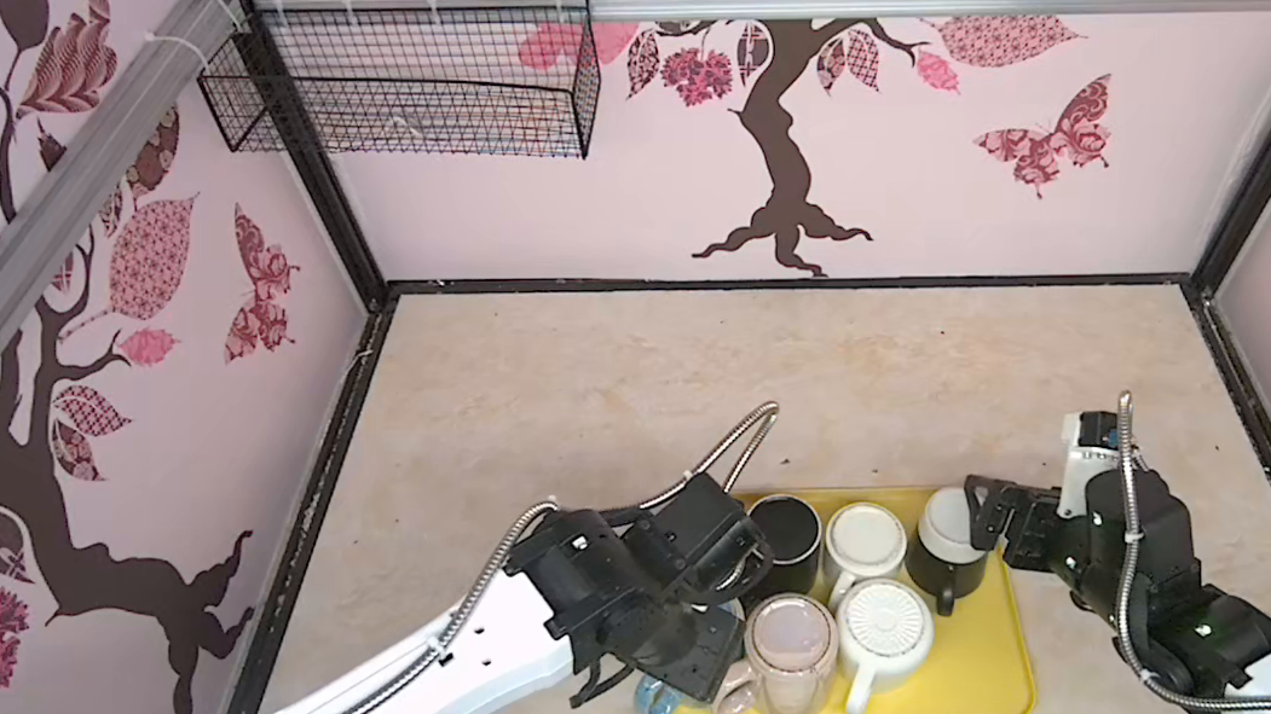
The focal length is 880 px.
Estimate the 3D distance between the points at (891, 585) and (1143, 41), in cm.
69.3
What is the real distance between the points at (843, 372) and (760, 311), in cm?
15.2
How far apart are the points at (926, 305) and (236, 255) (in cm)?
85.5
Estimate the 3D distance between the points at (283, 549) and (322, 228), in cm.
40.9
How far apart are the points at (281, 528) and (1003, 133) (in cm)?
101.7
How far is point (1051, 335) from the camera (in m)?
1.19
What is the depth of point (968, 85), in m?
1.06
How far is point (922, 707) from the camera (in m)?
0.85
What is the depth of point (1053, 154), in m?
1.15
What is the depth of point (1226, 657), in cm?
57.3
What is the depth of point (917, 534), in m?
0.91
